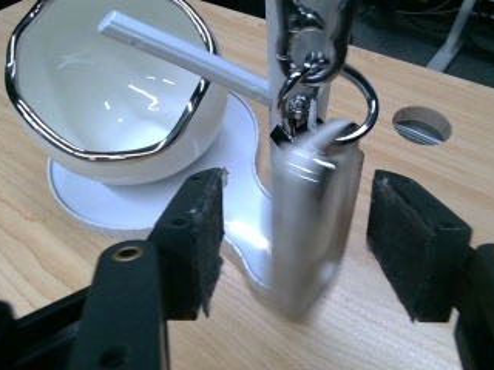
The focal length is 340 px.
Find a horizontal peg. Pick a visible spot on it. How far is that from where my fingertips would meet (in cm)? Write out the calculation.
Where the fingertips would meet: at (296, 204), depth ≈ 11.2 cm
Horizontal peg: at (175, 50), depth ≈ 9.4 cm
Forward = object depth − fingertip depth = 9.4 − 11.2 = -1.8 cm
Right of the fingertips ≈ -3.5 cm
Down from the fingertips ≈ -4.4 cm
Distance = √(forward² + right² + down²) = √((-1.8)² + (-3.5)² + (-4.4)²) = 5.9 cm
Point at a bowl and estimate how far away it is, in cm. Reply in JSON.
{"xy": [111, 85], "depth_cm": 25.6}
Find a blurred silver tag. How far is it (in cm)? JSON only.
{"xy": [306, 224], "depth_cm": 12.0}
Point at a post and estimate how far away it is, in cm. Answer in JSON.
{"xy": [275, 30], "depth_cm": 8.6}
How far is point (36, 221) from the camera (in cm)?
24.7
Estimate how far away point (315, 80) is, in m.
0.088
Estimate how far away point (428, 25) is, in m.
1.574
